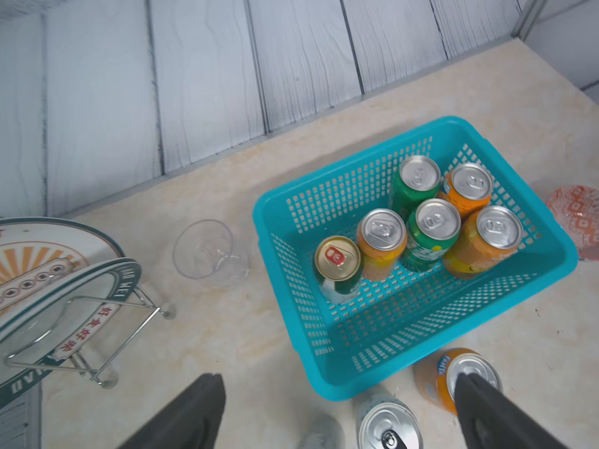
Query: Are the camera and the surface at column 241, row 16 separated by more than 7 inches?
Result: yes
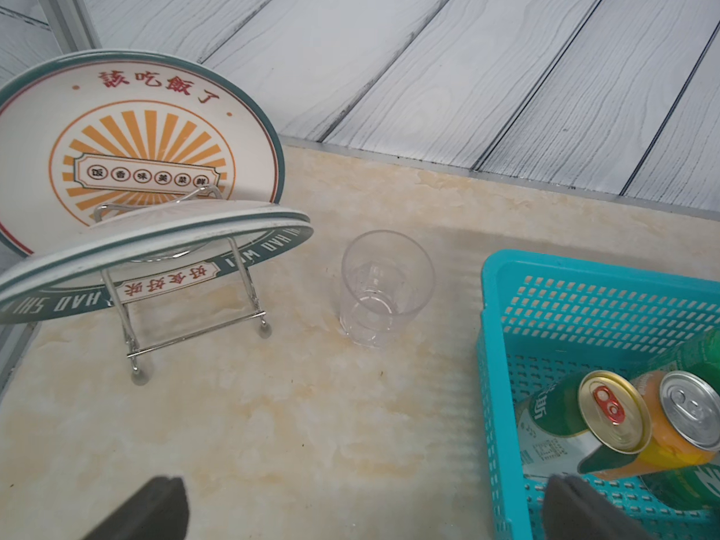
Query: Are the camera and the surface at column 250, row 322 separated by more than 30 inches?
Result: no
